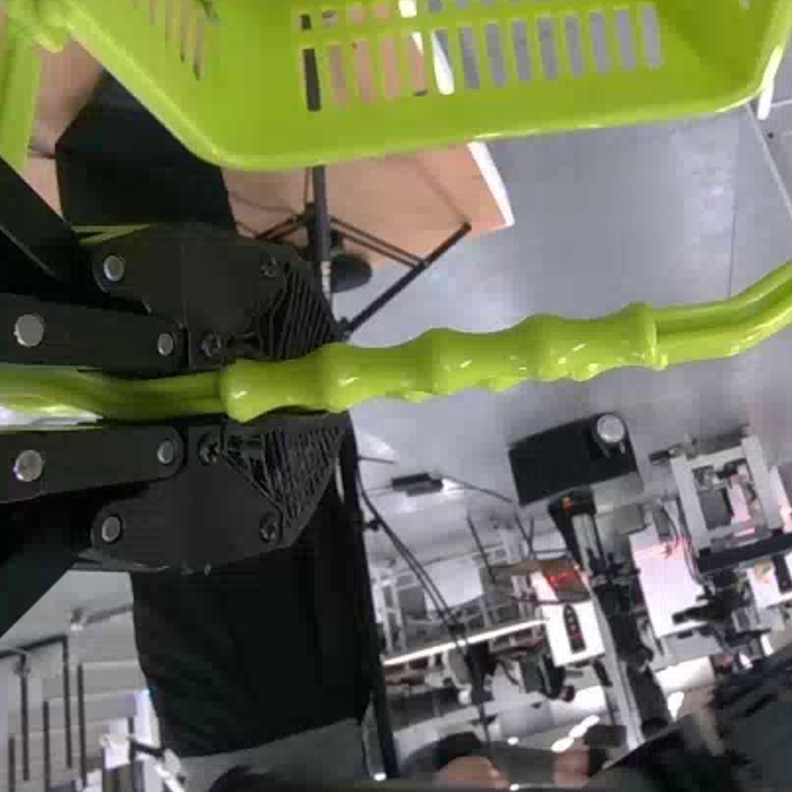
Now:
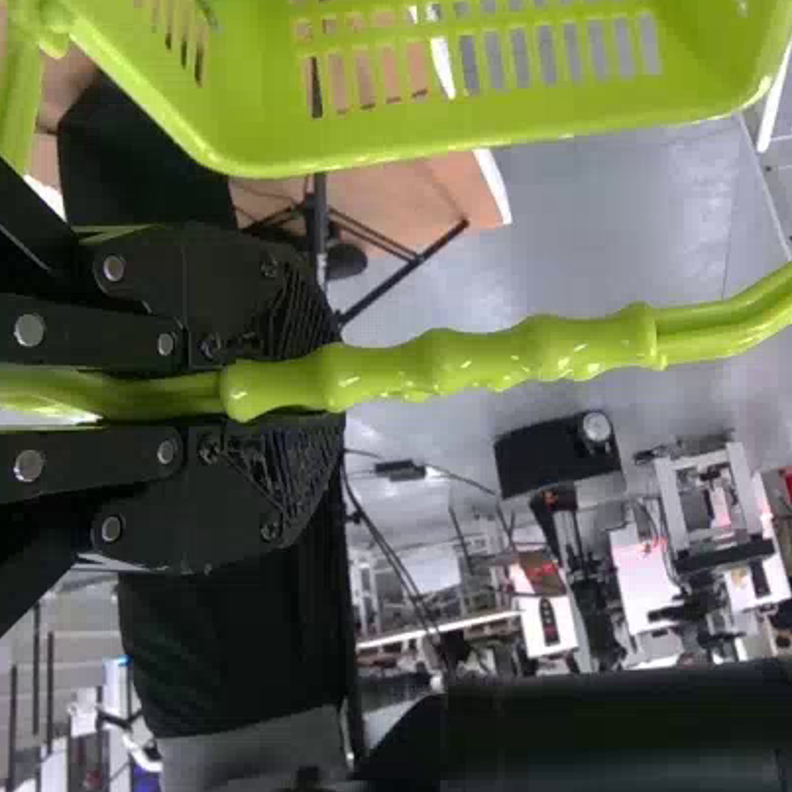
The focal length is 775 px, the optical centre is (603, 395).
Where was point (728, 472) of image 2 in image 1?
[745, 468]
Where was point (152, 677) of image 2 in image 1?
[168, 692]
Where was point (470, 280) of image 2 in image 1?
[475, 285]
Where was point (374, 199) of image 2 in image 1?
[377, 206]
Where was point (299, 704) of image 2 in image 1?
[324, 717]
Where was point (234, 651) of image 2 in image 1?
[256, 666]
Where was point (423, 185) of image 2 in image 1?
[424, 189]
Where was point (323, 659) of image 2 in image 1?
[346, 670]
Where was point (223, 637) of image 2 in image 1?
[244, 652]
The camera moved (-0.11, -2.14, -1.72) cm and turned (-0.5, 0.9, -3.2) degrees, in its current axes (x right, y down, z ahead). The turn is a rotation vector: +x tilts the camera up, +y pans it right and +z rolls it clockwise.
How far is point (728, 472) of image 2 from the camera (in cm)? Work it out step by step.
Match in image 1: (745, 468)
Lens distortion: small
Without the rotation = (745, 468) rotated by (0.5, -0.9, 3.2) degrees = (728, 468)
Parallax in y = 468 − 472 = -4 px, too small to triangulate
Estimated depth ≈ 463.4 cm
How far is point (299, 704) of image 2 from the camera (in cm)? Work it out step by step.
Match in image 1: (324, 717)
Lens distortion: small
Without the rotation = (324, 717) rotated by (0.5, -0.9, 3.2) degrees = (294, 695)
Parallax in y = 695 − 704 = -9 px, too small to triangulate
Estimated depth ≈ 115.9 cm
